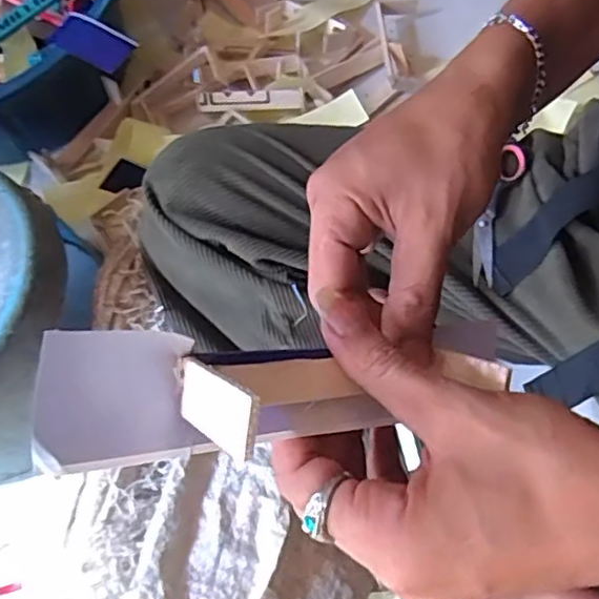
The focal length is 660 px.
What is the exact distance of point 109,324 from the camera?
0.553m

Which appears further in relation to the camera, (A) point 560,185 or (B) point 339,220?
(A) point 560,185

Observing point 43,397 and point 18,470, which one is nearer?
point 43,397

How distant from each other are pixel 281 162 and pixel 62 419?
13.35 inches

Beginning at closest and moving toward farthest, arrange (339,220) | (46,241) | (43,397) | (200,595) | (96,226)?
1. (43,397)
2. (339,220)
3. (200,595)
4. (46,241)
5. (96,226)

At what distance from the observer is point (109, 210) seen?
684 mm

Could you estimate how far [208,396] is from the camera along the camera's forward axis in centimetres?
20.4

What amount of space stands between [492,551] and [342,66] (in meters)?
0.603

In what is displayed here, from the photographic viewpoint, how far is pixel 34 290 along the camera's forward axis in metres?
0.492

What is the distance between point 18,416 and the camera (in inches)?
20.86

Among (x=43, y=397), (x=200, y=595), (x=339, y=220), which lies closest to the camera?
(x=43, y=397)

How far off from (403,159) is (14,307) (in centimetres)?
33.3

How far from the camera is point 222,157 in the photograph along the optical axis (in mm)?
498

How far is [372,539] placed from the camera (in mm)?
211

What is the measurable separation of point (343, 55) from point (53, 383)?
0.617 meters

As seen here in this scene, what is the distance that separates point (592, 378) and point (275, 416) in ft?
0.920

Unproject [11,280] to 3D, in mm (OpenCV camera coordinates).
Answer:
(-206, -16, 492)

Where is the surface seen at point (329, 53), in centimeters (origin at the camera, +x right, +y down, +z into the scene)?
(3.5, -27.8, 72.2)

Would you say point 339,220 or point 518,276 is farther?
point 518,276

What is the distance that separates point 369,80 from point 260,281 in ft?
1.096

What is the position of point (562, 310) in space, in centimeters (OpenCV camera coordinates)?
(18.3, 0.7, 44.3)

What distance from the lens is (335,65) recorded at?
0.714 m

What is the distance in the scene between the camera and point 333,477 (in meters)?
0.227
